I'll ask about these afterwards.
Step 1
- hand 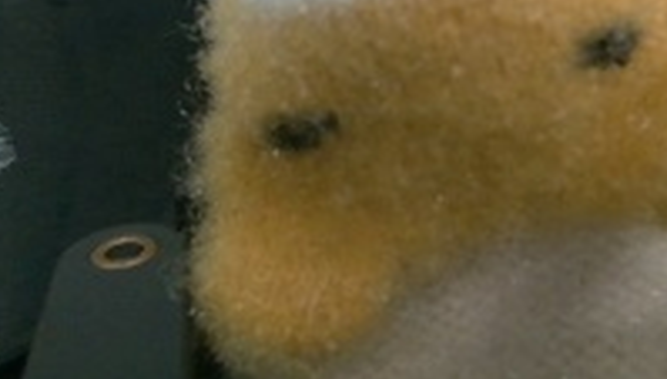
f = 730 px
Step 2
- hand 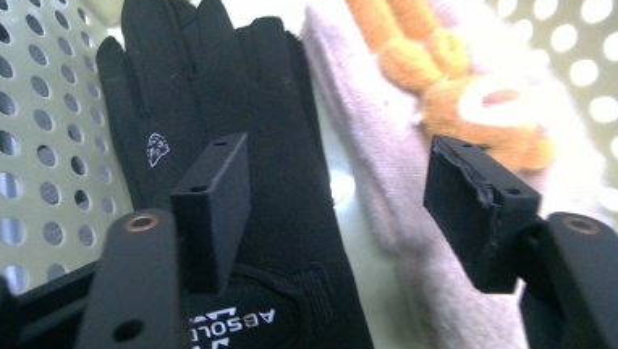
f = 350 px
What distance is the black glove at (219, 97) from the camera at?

6.0 in

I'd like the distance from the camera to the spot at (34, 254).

4.5 in

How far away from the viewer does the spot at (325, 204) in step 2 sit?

5.5 in

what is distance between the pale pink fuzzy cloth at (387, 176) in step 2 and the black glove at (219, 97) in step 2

3.1 in

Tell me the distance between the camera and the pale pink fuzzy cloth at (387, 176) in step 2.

5.5 in

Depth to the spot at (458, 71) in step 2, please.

5.4 in

